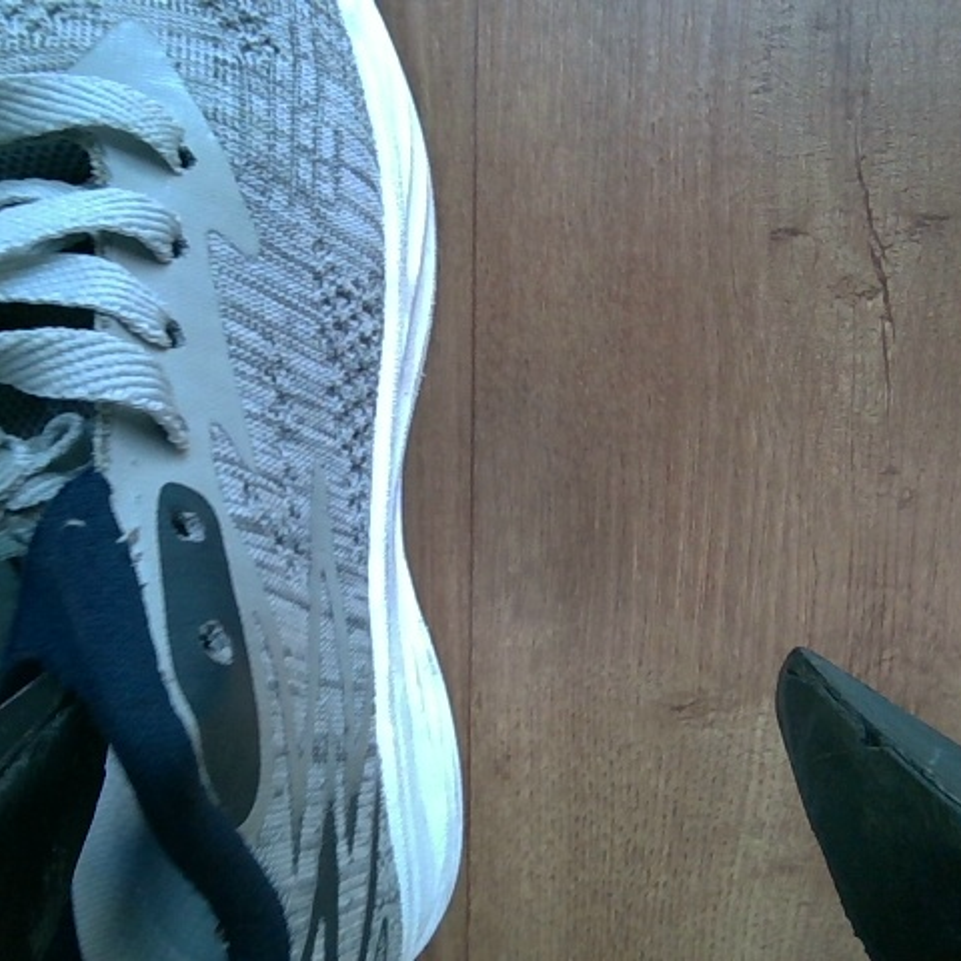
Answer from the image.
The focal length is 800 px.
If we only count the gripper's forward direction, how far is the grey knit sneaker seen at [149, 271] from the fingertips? 2.3 centimetres.
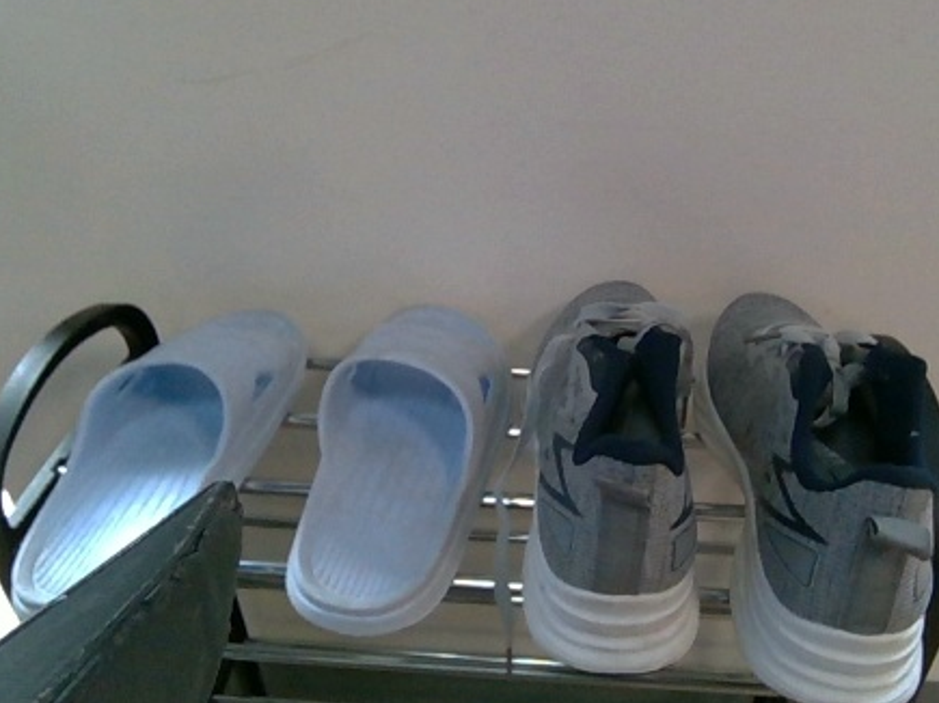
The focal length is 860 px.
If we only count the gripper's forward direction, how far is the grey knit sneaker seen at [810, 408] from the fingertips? 23.5 centimetres.
